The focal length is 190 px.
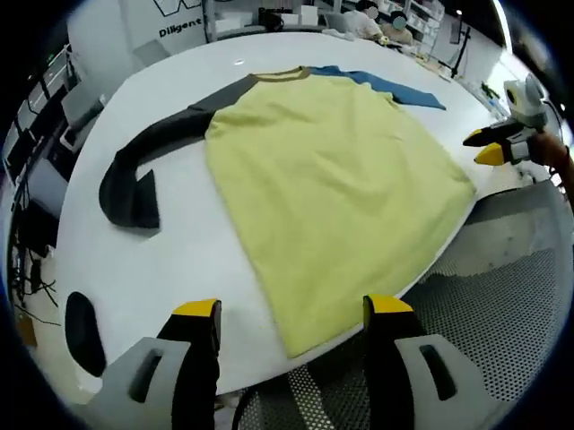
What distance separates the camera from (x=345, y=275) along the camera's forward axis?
14.7cm

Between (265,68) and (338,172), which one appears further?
(265,68)

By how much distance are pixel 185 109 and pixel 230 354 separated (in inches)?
13.72

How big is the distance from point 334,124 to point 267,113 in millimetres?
94

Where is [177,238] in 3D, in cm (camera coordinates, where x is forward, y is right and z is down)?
(15.5, -10.7, 2.2)

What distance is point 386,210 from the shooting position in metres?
0.178

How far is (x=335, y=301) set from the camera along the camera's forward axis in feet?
0.450

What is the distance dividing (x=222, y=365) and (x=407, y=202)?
0.239m

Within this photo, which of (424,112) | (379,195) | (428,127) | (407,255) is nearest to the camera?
(407,255)

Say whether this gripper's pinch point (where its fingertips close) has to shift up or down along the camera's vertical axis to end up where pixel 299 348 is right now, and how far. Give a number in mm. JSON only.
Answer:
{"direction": "down", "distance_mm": 51}

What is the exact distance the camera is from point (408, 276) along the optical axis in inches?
5.82

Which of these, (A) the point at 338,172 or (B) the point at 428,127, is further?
(B) the point at 428,127

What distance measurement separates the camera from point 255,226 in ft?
0.540

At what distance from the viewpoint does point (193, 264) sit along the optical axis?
145 mm

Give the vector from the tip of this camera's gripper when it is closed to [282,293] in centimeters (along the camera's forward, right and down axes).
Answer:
(1.5, -0.4, 1.0)

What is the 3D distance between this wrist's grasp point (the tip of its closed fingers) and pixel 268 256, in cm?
3.6

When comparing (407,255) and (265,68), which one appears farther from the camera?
(265,68)

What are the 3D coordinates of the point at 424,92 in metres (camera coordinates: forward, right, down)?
(0.391, 0.418, -0.383)

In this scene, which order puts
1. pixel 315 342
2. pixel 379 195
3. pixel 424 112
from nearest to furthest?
pixel 315 342, pixel 379 195, pixel 424 112

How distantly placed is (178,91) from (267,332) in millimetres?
465

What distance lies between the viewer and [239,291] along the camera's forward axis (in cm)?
13.9

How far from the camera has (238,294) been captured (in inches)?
5.40

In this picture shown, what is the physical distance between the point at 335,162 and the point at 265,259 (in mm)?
128

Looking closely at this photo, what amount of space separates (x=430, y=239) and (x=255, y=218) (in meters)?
0.185

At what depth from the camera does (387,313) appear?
0.270 ft

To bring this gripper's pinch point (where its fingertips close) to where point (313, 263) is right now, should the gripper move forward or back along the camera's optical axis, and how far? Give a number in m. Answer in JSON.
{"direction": "forward", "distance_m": 0.027}

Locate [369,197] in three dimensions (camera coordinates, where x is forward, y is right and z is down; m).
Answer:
(0.184, 0.081, -0.018)
